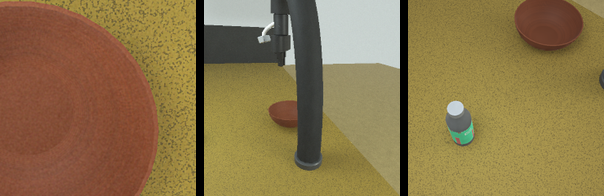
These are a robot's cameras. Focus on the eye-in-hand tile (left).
what's the real distance the bowl @ (21, 125) to the spot at (186, 61) 147 mm
What's the distance from my viewpoint to the bowl @ (21, 125)? 344 mm
depth from camera for the spot at (186, 61) 349 mm
Roughly how far is the spot at (188, 5) from the spot at (186, 37) in the actual scene? 25 mm
What distance separates the spot at (186, 37) from the camera? 343 mm
Is the gap between the camera and the spot at (188, 5) smaller than 530 mm? Write 1 for yes and 0 for no. 1
Is the spot at (190, 21) in excess of 610 mm from the lens? Write 1 for yes and 0 for no. 0
Checking: how far is the spot at (192, 68) from my camera right now? 351 mm
